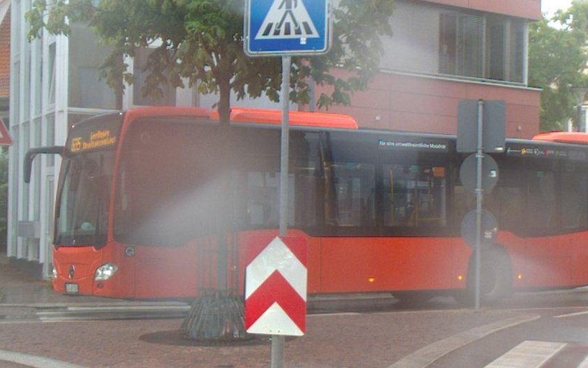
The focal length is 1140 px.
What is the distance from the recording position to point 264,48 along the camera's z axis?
33.1ft

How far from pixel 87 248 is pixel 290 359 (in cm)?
647

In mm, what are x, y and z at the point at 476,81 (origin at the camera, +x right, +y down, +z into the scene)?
(4332, -2299, 27012)

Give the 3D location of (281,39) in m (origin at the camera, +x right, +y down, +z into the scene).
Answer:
(-0.11, -1.20, 10.04)

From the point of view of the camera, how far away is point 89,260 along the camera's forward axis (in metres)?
16.9

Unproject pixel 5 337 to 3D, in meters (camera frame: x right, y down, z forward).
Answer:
(-3.42, 1.74, 13.52)

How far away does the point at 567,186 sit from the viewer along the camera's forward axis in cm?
2171

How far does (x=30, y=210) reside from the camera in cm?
2623

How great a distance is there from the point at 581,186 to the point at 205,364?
1230 centimetres

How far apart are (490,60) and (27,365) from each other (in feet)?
65.6

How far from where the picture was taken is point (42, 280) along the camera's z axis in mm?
23923

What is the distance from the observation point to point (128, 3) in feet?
42.6

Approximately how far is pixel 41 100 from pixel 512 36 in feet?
37.5

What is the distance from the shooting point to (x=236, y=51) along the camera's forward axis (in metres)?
12.2

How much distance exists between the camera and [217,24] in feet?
40.5

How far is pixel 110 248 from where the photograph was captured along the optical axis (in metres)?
16.4
